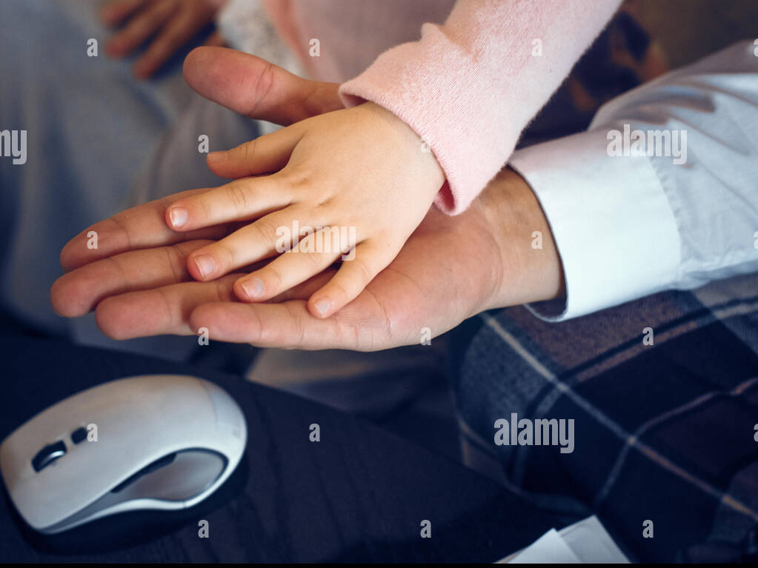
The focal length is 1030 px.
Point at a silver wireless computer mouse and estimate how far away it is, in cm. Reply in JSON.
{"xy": [123, 452], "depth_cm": 39.9}
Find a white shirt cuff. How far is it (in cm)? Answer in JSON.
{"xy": [602, 222], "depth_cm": 45.0}
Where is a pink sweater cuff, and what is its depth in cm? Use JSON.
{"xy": [444, 110], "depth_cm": 41.5}
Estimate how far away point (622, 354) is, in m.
0.449
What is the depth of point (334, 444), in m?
0.442
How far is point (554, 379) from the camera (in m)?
0.451
